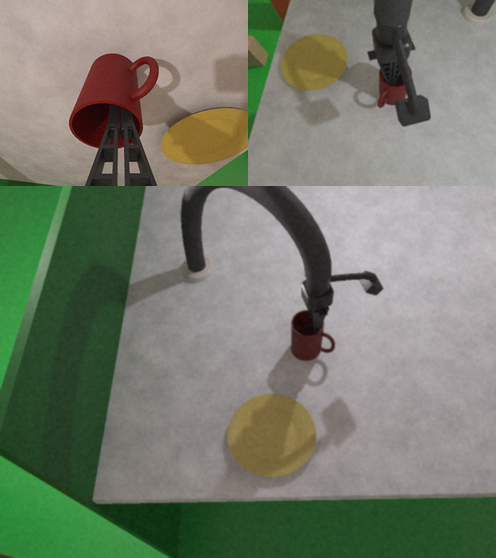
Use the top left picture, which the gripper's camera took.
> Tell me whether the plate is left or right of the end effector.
right
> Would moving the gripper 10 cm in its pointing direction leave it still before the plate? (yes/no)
no
